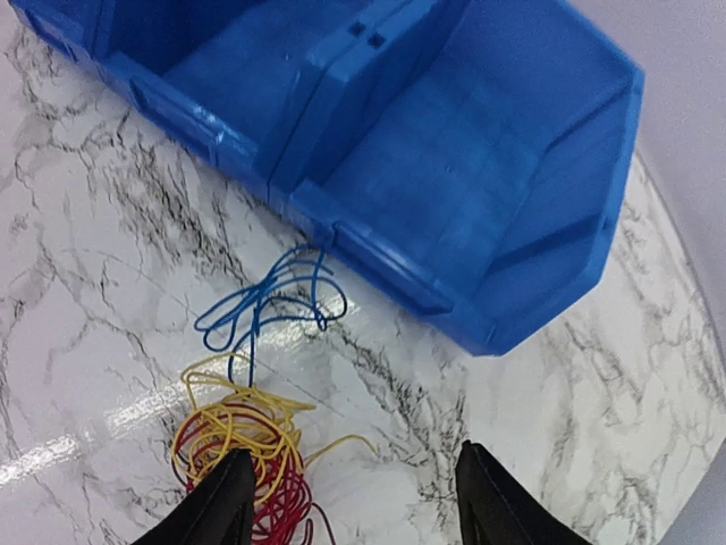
- What's the depth to the blue bin at [545, 274]? Tell me briefly.
- About 185 mm from the camera.
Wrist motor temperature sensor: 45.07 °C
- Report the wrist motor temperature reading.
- 45.07 °C
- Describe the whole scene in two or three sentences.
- Blue plastic bins with open, empty compartments sit on a white marble-patterned surface with dark veining. In front of them lies a tangle of thin, stringy loops in blue, yellow and red. The two dark fingers of the gripper show at the bottom edge of the view.
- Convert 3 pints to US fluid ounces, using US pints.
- 48 US fluid ounces
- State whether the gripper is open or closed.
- Open
- camera to the spot at [378, 235] distance pls
Tell me briefly.
- Its depth is about 196 mm.
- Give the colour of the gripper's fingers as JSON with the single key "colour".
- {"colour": "black"}
